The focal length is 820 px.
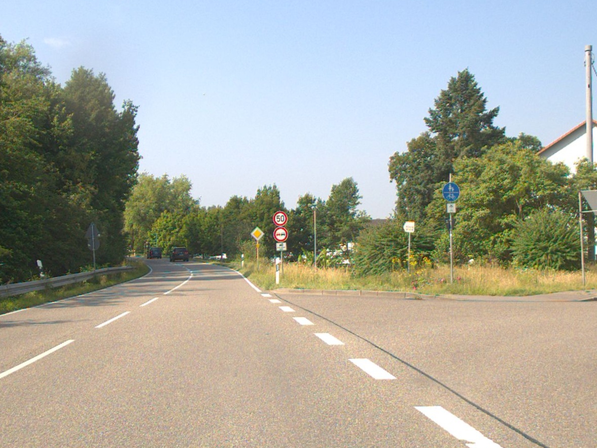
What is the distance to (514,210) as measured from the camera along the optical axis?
120 feet

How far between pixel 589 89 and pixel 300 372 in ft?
110

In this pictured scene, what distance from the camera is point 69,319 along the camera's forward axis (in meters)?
17.2

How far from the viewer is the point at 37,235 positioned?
43.6 metres

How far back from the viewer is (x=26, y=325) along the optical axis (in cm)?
1602

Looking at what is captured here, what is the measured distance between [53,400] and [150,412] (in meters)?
1.19

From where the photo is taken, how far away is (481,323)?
1443 cm

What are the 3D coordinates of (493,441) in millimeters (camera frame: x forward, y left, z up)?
(6113, -1422, -1517)

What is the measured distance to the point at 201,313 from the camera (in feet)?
57.9

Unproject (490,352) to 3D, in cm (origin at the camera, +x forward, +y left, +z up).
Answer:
(1052, -241, -154)

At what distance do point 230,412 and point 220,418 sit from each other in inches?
9.7

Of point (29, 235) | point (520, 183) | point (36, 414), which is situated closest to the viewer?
point (36, 414)

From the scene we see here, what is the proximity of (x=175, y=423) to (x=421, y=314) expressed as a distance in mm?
10417

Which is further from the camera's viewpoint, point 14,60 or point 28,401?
point 14,60

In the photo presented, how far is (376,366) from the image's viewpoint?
31.6ft

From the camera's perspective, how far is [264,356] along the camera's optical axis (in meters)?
10.7

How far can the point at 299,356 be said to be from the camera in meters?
10.6

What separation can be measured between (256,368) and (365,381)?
5.06 ft

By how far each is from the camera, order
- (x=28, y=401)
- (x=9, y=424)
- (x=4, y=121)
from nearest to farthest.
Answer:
(x=9, y=424) → (x=28, y=401) → (x=4, y=121)

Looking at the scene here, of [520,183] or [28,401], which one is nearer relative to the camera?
[28,401]

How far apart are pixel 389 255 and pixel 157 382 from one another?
2961cm

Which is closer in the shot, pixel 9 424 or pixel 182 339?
pixel 9 424

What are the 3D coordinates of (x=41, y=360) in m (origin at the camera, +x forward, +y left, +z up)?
(10.64, 3.40, -1.73)
